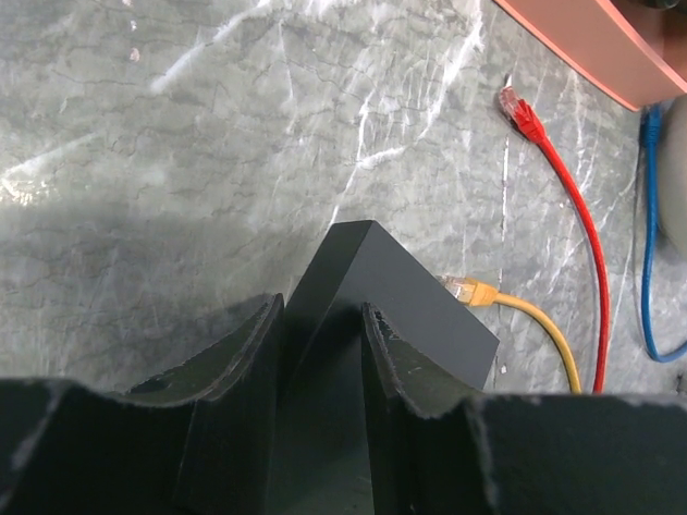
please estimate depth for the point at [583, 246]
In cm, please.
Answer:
About 31.0 cm
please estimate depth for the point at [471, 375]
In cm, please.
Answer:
About 19.0 cm
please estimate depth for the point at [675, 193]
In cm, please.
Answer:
About 34.9 cm
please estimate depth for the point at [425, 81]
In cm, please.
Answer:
About 20.5 cm
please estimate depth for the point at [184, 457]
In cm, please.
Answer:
About 5.7 cm
